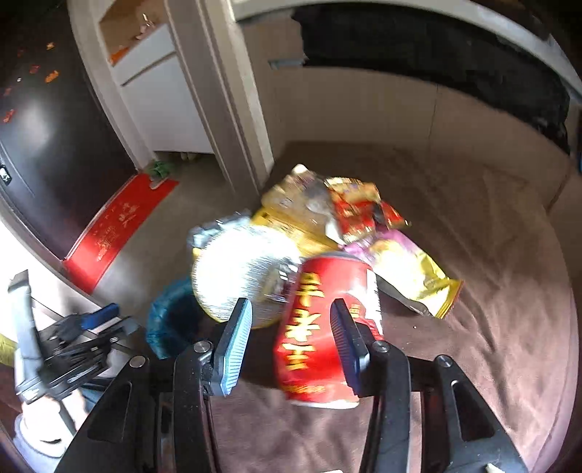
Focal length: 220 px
Prompt: Checking: how far is the spot at (x=421, y=247) from my camera right now? No need to be exact.
Response: 21 centimetres.

Prompt: What's the camera's distance to the spot at (x=417, y=114)? No need to be exact.
Response: 40 centimetres.

Prompt: In this image, which is closer: the spot at (x=447, y=329) or the spot at (x=127, y=283)?
Response: The spot at (x=447, y=329).

Prompt: So how far away from us is the spot at (x=181, y=308) in this picture? No need to be exact.
Response: 51 centimetres.

Prompt: I'm checking: the spot at (x=337, y=381) further than 5 centimetres from the camera? Answer yes or no.
Response: Yes.

